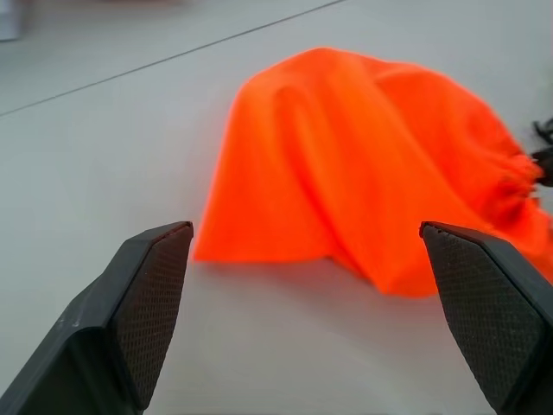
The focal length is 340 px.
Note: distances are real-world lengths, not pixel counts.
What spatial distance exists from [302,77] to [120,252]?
0.493ft

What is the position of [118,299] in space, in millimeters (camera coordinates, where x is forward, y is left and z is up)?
(60, 28, -16)

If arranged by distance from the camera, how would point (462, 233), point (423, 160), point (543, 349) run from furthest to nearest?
point (423, 160) → point (462, 233) → point (543, 349)

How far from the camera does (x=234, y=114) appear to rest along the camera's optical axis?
17.7 centimetres

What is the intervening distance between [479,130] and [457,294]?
0.134 meters

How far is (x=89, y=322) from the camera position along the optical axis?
56 millimetres

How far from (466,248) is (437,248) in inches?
0.60

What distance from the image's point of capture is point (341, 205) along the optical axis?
158 millimetres

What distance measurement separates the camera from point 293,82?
0.595 ft

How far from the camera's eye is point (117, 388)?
0.206ft

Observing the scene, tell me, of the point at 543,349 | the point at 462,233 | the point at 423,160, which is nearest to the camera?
the point at 543,349

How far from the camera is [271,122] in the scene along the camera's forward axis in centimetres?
17.0

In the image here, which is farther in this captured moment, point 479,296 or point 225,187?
point 225,187

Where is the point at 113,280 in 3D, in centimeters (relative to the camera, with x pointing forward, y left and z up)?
(6.4, 3.1, -1.4)

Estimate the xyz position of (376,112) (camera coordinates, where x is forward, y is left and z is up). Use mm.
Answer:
(163, -48, 46)

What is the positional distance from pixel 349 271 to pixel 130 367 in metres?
0.120

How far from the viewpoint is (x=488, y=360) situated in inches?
2.76

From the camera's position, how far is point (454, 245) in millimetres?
85

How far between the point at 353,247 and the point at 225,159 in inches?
2.93

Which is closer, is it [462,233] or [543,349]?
[543,349]

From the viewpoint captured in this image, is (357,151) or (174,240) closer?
(174,240)

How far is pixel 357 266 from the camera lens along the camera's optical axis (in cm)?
16.3

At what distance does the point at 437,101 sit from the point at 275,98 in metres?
0.088
